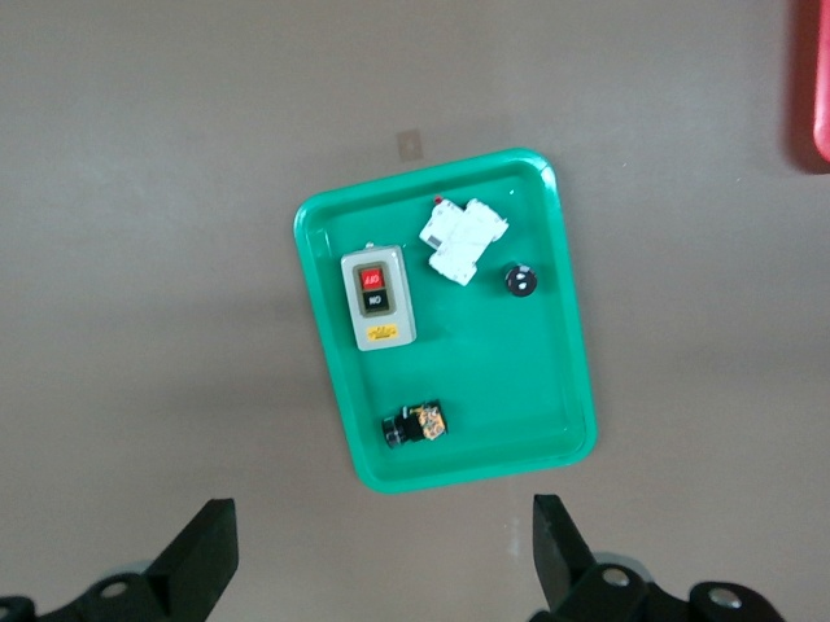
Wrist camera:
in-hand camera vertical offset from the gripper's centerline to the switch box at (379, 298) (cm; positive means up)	5.1
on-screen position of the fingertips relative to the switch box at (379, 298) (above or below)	below
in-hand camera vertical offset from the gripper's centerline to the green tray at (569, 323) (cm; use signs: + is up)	2.6
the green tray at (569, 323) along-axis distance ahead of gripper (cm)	34.2
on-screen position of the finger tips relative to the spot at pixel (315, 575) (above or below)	above
